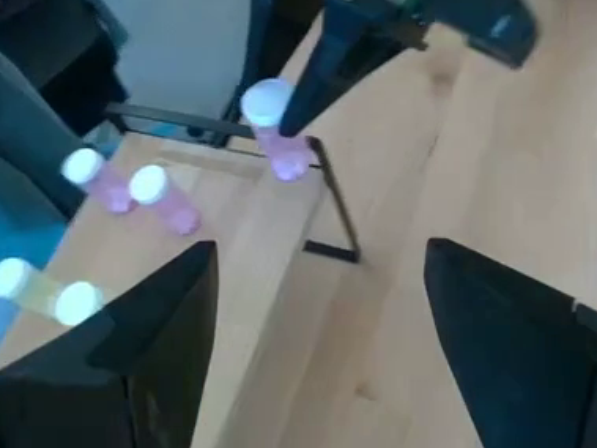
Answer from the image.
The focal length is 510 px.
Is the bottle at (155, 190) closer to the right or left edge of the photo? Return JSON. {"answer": "left"}
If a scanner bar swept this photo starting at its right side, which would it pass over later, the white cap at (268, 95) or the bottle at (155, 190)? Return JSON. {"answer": "the bottle"}
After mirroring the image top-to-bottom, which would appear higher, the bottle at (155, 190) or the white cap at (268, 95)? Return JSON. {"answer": "the bottle"}
